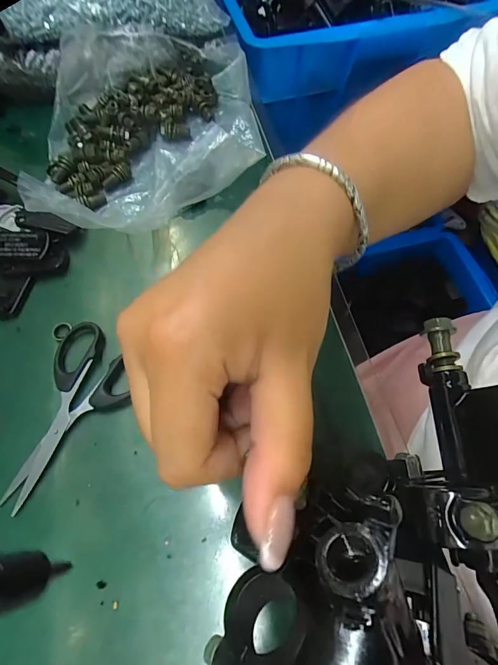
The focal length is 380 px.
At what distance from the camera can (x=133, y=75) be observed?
38.9 cm

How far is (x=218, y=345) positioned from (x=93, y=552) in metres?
0.184

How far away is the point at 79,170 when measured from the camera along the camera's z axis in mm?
345

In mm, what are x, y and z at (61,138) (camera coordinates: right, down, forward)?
(-186, -192, 376)

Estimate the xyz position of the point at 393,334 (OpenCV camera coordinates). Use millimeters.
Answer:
(350, 5, 917)

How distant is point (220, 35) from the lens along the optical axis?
0.420 meters

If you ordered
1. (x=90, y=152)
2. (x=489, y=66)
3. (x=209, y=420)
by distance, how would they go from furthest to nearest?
(x=90, y=152) → (x=489, y=66) → (x=209, y=420)

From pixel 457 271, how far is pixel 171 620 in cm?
83.2

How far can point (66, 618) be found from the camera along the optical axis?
0.207m

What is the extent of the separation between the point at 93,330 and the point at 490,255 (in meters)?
0.769

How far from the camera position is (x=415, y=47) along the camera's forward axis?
1.638 feet

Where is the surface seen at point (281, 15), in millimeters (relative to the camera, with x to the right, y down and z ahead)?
(45, -448, 536)

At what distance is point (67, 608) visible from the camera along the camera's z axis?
0.687ft

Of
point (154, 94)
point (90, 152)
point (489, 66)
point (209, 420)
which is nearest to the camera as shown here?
point (209, 420)

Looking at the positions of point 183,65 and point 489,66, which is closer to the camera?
point 489,66

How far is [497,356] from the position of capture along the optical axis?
0.252 m

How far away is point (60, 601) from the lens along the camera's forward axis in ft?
0.693

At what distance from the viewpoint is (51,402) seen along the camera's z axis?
269 millimetres

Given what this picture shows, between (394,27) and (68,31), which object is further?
(394,27)

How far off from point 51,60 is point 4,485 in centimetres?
41.2

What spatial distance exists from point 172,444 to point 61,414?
17.5cm

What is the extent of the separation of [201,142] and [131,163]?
4.45 inches

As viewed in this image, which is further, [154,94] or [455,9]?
[455,9]
